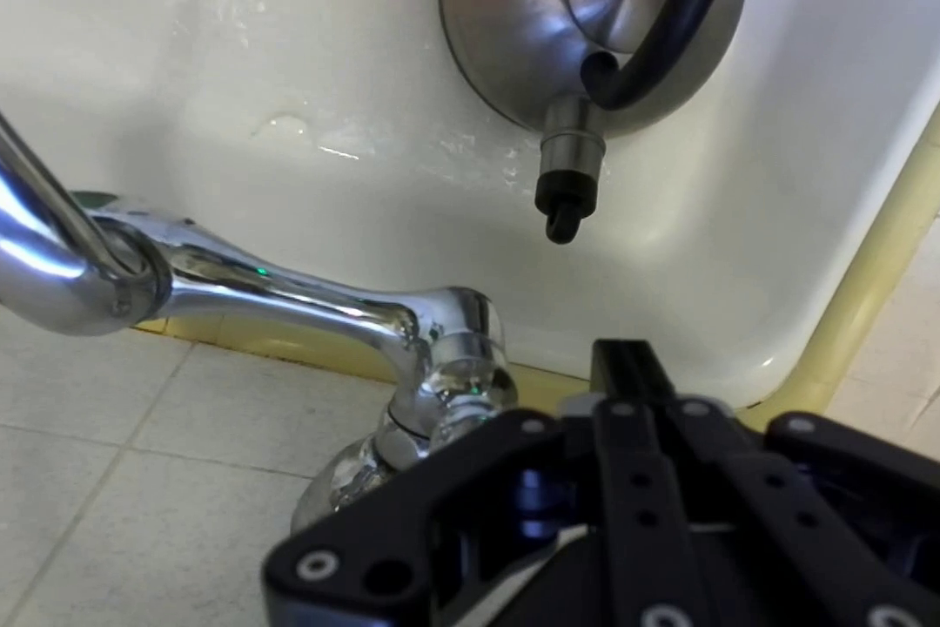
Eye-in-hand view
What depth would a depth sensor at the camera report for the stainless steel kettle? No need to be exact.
15 inches.
